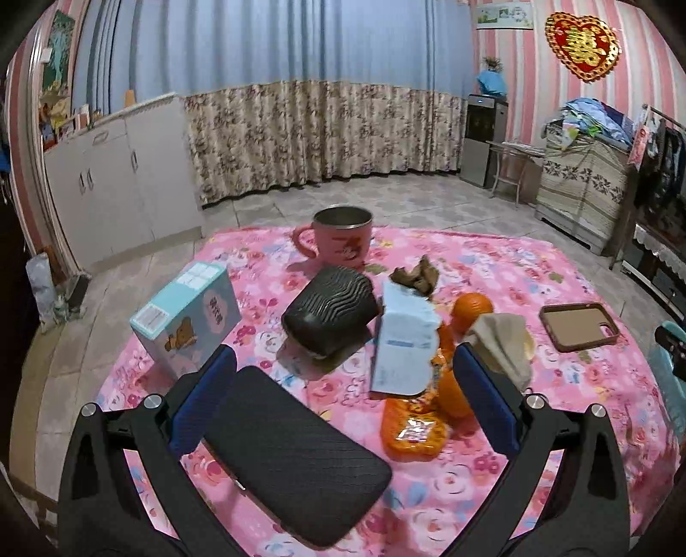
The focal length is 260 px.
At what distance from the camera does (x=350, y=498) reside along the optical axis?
0.12 metres

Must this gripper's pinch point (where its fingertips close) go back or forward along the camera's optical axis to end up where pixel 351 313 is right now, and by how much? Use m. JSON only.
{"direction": "forward", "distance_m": 0.102}

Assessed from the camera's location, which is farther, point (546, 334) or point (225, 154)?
point (225, 154)

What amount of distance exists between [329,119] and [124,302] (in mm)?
2067

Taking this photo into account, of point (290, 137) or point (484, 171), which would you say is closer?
point (290, 137)

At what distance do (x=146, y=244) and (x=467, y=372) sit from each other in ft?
5.92

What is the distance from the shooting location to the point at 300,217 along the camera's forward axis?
1.71m

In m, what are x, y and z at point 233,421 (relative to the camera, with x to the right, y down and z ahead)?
(-0.084, 0.114, 0.168)

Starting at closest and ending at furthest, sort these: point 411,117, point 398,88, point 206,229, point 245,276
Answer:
point 245,276
point 206,229
point 398,88
point 411,117

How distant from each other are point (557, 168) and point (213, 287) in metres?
2.42

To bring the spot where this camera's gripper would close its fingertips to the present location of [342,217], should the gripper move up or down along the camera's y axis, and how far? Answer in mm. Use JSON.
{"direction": "up", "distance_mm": 113}

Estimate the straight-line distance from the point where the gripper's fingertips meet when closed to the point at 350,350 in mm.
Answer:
129

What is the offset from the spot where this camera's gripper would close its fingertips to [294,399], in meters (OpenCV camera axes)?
(-0.038, 0.065, 0.060)

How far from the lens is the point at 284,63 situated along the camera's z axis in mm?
1583

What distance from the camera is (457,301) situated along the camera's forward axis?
0.26 meters

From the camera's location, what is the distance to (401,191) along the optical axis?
2.19m

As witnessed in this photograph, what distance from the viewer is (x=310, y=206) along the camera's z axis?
73.79 inches

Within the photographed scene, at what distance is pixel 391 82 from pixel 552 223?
198.0 centimetres

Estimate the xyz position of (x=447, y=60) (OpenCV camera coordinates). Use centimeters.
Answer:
(112.5, -228.3, 199.8)

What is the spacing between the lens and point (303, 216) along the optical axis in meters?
1.74

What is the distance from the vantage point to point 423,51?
1897 mm

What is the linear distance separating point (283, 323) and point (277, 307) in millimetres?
70

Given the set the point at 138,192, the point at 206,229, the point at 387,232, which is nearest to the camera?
the point at 387,232

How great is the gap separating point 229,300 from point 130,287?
4.365ft

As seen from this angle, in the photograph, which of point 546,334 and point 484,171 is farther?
point 484,171

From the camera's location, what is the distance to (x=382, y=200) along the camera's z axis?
1980mm

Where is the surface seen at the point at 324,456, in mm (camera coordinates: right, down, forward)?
(-13, 128, 152)
